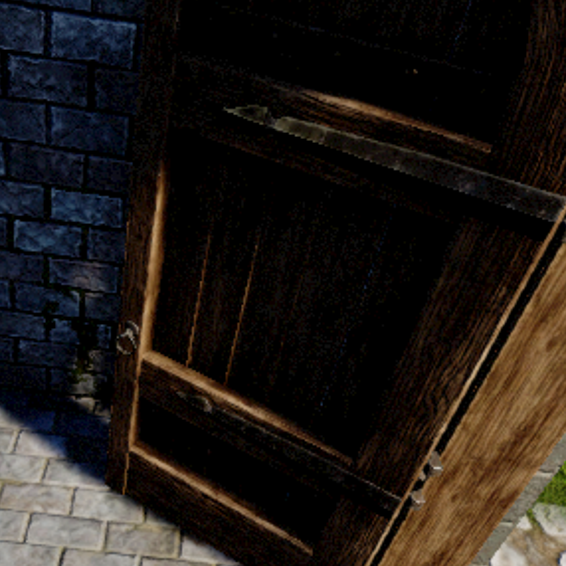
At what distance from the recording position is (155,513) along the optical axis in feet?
10.1

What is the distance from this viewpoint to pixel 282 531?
2725 millimetres

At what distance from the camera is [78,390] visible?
363 centimetres

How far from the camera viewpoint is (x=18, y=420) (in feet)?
11.1

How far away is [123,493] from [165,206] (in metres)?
1.59

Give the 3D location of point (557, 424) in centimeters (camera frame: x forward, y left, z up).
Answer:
(250, -99, -55)

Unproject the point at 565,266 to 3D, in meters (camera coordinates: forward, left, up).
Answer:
(2.14, -0.84, 0.03)

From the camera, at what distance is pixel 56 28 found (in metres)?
2.66

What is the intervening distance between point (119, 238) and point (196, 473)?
1.23 metres

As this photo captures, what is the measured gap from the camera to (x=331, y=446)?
8.07 ft

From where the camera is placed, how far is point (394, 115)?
1.91 meters

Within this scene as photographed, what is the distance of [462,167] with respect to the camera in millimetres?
1860

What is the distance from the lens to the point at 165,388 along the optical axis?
268 centimetres

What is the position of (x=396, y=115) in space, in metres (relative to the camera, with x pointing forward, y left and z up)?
(1.92, -0.29, 0.44)

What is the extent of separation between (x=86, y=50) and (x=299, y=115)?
4.02 feet
